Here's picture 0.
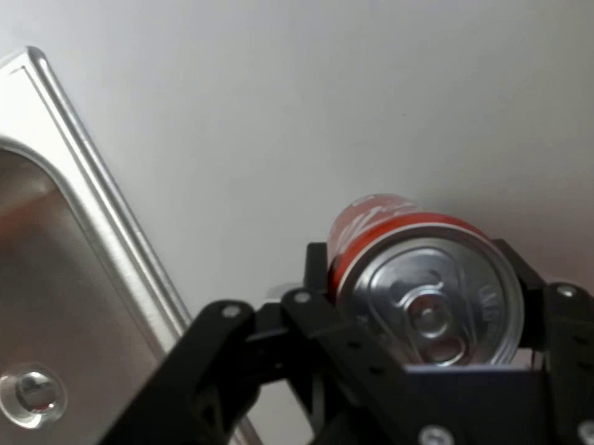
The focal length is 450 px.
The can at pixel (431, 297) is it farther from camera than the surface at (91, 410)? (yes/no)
no

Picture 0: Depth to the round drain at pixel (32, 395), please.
312 millimetres

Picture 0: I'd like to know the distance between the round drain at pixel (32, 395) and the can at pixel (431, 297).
293 millimetres

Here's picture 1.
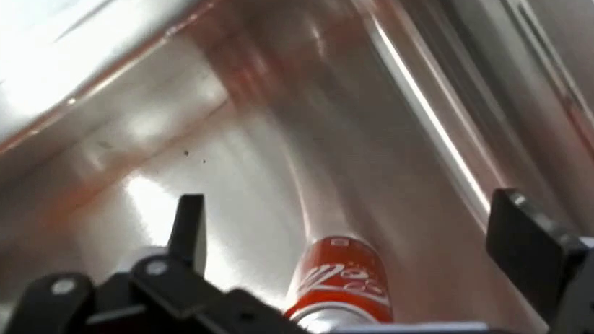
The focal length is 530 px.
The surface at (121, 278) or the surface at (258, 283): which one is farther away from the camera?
the surface at (258, 283)

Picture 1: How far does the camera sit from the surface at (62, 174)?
254 millimetres

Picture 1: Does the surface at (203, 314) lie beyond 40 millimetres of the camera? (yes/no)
yes

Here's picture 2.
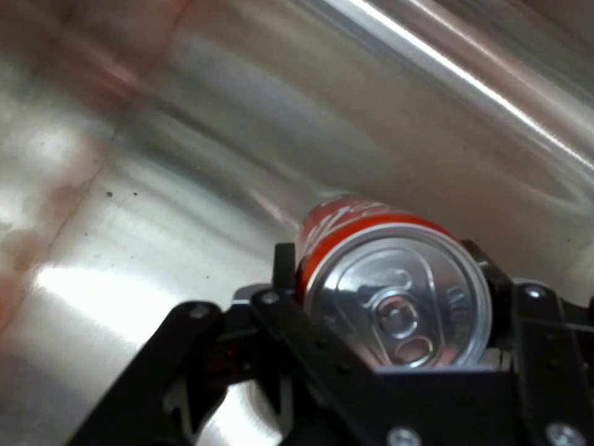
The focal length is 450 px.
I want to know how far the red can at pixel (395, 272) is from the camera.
143 millimetres

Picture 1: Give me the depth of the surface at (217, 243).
268 millimetres

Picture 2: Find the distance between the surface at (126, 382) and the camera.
92 millimetres

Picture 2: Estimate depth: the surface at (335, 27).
221 millimetres

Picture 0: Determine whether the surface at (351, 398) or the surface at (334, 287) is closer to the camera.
the surface at (351, 398)

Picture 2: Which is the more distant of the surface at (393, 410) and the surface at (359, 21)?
the surface at (359, 21)

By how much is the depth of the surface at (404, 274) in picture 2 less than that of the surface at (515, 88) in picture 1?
69 millimetres

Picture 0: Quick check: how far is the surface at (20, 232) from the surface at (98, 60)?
117 millimetres

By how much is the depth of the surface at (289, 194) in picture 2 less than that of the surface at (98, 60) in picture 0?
39 millimetres

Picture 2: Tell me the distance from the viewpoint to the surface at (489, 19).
224 millimetres

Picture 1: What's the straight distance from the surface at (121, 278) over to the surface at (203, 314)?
34 millimetres

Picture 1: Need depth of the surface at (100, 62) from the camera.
214 millimetres

